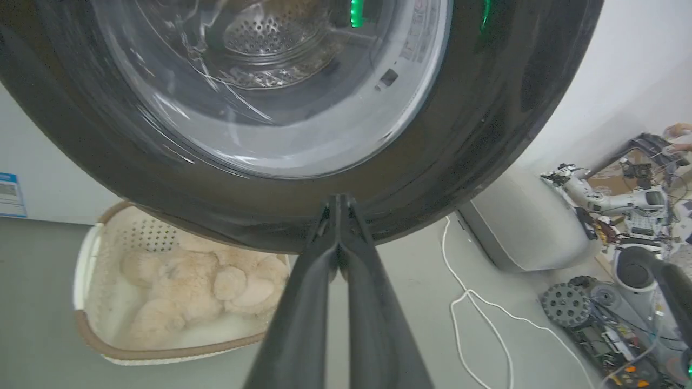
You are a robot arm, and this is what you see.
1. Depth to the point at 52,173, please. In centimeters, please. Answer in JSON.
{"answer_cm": 35.6}
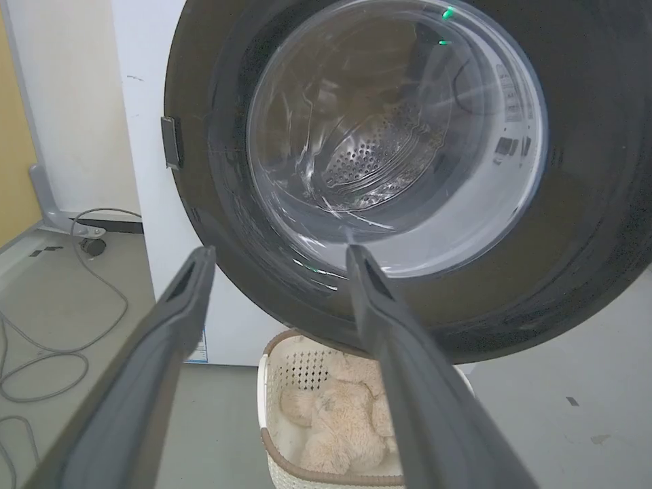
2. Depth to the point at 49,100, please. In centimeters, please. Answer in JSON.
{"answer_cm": 82.1}
